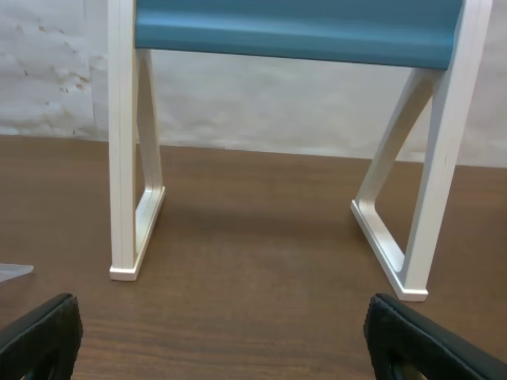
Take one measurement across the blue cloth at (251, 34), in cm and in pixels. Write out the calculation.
Actual span ≈ 25.3 cm
Endpoints: (136, 34), (453, 34)
Span in the image = 453 - 136 = 317 px
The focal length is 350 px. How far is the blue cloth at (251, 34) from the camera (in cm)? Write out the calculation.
Depth = focal length × actual span / span in the image = 350 × 25.3 / 317 = 27.9 cm
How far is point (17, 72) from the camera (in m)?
0.58
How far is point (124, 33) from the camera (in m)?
0.28
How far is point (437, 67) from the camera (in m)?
0.28
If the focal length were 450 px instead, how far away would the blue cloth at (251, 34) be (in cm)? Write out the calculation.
Depth = focal length × actual span / span in the image = 450 × 25.3 / 317 = 35.9 cm
